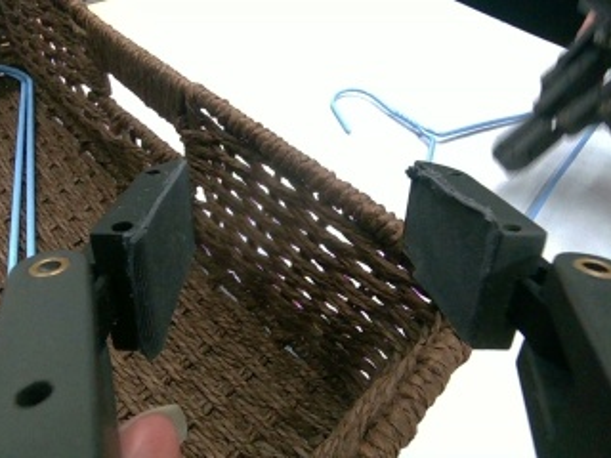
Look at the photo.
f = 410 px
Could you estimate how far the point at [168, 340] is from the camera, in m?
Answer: 0.216 m
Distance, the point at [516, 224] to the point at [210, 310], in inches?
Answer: 7.2 in
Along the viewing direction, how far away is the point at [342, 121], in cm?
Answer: 37.0 cm
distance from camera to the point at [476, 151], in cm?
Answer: 37.6 cm
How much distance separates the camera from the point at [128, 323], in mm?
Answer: 79 mm
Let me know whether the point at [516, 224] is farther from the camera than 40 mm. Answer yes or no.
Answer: yes
